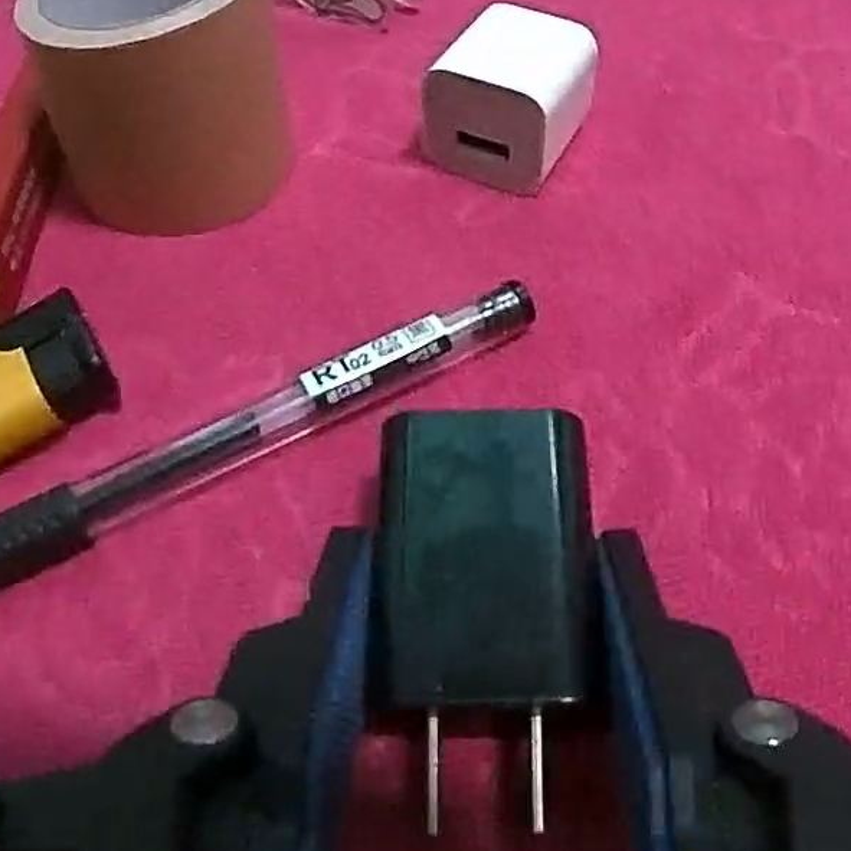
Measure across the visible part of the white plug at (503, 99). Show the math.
True size ~ 3.8 cm
Endpoints: (478, 180), (532, 10)
Size in pixels = sqrt((532 - 478)**2 + (180 - 10)**2) = 178 px
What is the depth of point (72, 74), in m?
0.141
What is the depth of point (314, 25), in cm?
22.2
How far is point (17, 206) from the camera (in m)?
0.162
